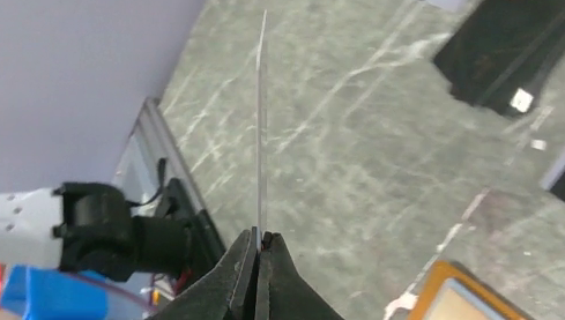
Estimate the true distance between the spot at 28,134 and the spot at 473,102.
~640 millimeters
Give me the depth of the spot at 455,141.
~323 millimeters
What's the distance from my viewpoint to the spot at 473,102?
~312 millimeters
